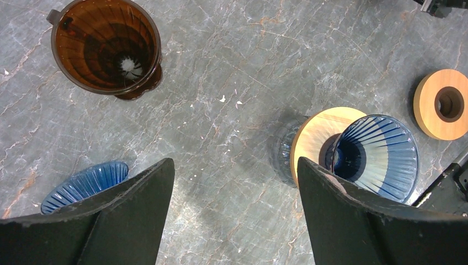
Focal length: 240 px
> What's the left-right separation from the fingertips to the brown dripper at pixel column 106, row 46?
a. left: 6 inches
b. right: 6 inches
a.
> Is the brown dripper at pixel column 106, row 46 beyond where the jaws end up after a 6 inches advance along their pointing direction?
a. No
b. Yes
b.
